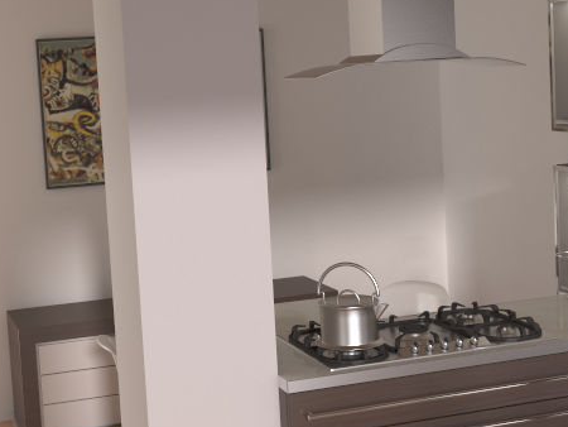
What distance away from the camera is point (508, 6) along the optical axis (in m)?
5.93

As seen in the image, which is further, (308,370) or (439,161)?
(439,161)

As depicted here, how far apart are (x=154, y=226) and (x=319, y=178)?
340 centimetres

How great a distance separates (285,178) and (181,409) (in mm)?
3290

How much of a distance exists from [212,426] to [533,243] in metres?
3.09

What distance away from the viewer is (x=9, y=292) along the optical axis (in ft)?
19.5

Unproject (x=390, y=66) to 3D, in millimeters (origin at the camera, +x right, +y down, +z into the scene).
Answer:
(624, -864, 6582)

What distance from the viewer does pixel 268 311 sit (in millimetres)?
3305

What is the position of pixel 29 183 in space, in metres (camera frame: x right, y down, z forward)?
(-1.36, -0.16, 5.92)

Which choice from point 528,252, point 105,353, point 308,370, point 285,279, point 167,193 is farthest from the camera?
point 285,279

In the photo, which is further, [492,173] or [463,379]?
[492,173]

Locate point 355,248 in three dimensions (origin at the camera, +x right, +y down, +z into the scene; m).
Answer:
(0.42, 0.20, 6.62)

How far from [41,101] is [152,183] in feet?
9.61

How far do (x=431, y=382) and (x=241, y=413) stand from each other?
585 mm

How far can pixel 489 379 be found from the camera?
3.50 m

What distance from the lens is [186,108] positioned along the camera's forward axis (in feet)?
10.3

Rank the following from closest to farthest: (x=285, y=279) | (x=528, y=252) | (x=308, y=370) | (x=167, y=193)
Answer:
(x=167, y=193) → (x=308, y=370) → (x=528, y=252) → (x=285, y=279)

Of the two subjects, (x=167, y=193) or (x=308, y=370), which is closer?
(x=167, y=193)

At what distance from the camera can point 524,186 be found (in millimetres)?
5960

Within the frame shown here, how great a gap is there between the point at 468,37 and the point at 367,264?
144 centimetres

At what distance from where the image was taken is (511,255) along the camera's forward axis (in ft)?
20.2

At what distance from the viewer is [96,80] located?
5.97 metres

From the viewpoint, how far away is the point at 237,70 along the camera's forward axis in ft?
10.5
